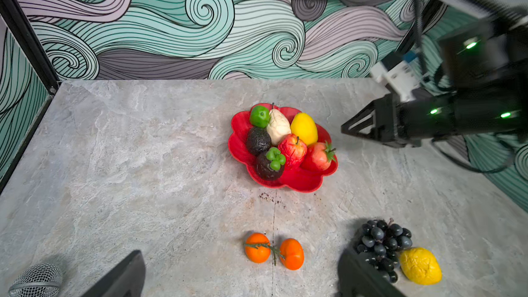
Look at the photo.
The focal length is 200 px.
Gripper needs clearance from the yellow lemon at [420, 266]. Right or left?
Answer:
Left.
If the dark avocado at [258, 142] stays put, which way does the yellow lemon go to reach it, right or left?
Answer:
Left.
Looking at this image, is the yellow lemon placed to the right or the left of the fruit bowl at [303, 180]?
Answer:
Right.
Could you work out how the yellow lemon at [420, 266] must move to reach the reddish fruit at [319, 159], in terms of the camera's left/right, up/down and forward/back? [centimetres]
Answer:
Left 13.0 centimeters / up 15.7 centimeters / forward 9.6 centimeters.
